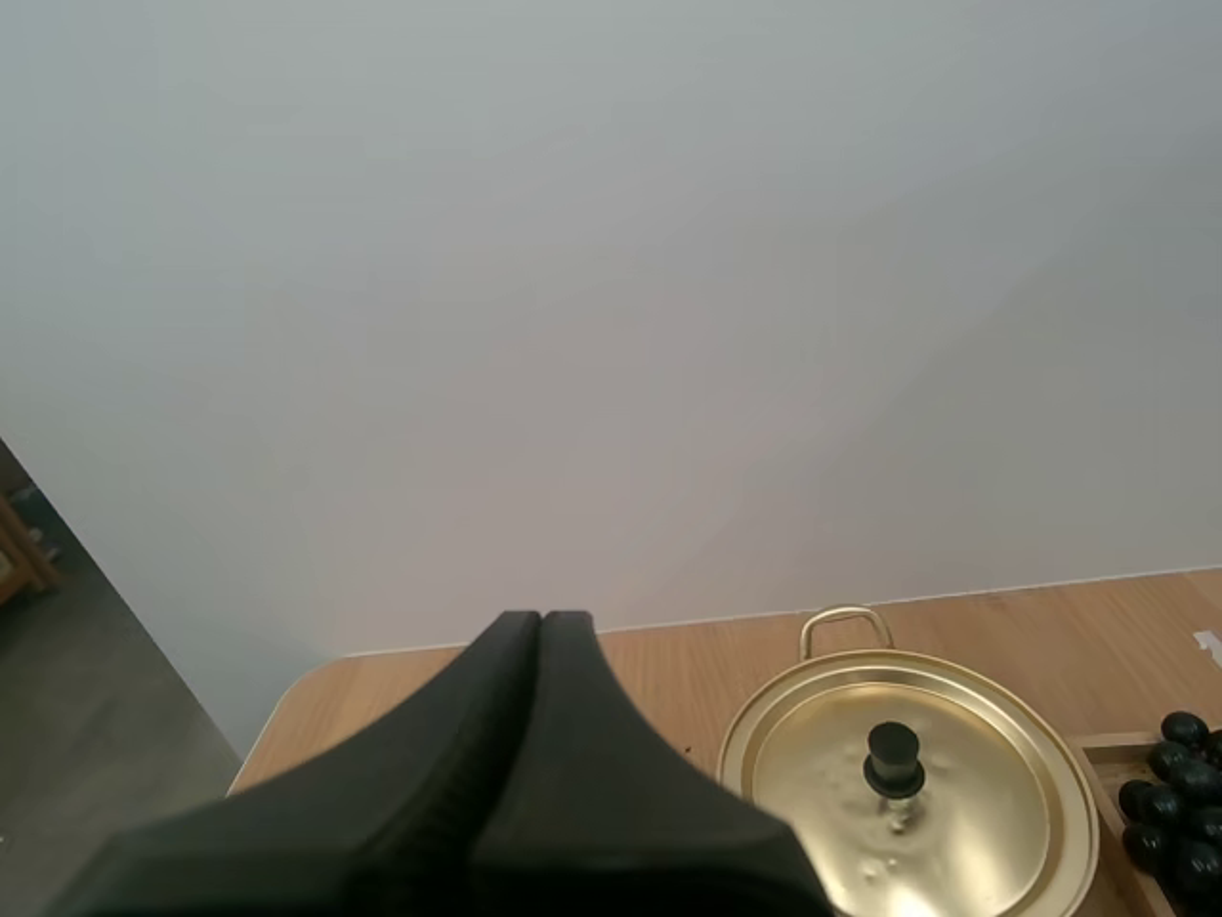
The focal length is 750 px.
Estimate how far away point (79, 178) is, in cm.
42.9
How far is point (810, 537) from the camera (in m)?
0.535
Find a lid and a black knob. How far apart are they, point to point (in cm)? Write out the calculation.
Lid: pixel (930, 797), depth: about 34.3 cm
Black knob: pixel (892, 765), depth: about 33.7 cm
Difference across the image: about 2.7 cm
Depth difference = 34.3 - 33.7 = 0.6 cm
Straight-line distance = sqrt(difference across the image^2 + depth difference^2) = sqrt(2.7^2 + 0.6^2) = 2.8 cm
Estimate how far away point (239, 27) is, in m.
0.387
